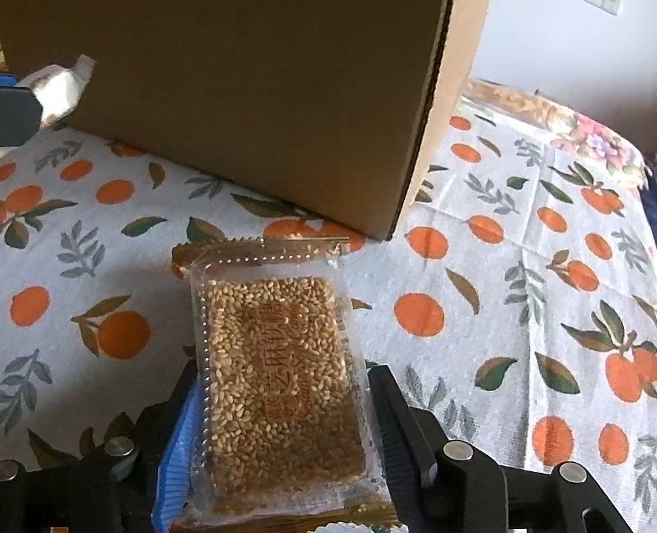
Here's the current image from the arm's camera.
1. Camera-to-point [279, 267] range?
5.1 in
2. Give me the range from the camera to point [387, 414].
3.6 in
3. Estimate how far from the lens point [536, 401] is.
5.2 in
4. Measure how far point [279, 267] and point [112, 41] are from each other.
5.6 in
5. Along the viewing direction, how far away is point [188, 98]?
6.4 in
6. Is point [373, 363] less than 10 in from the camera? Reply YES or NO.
YES
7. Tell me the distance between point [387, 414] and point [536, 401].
3.1 in
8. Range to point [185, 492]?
3.0 in
